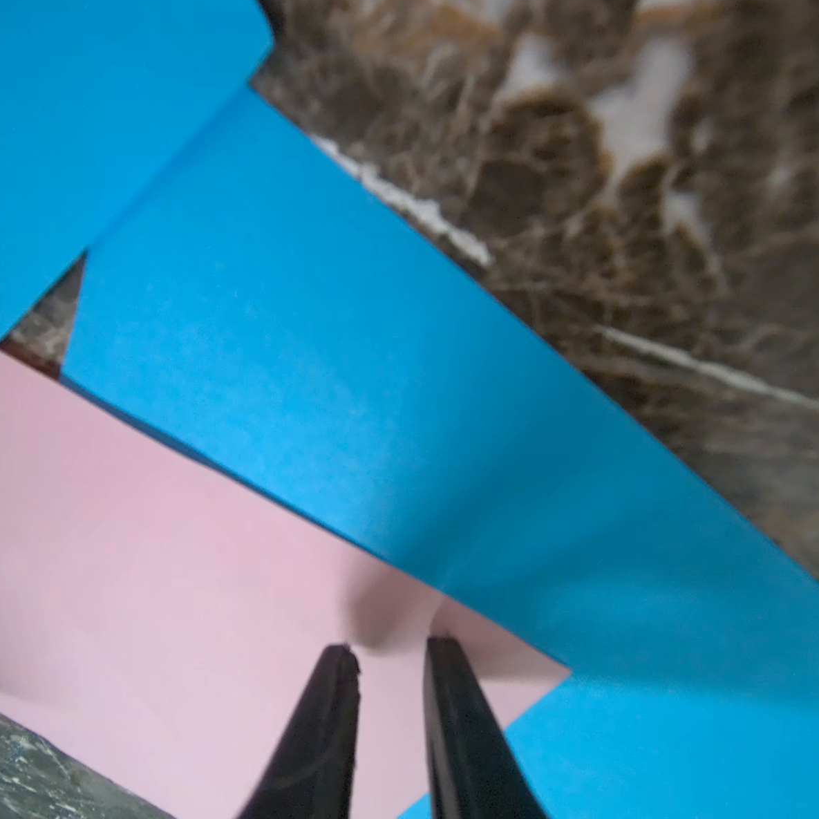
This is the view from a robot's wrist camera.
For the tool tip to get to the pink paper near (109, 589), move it three inches left, zero inches up and one inch forward.
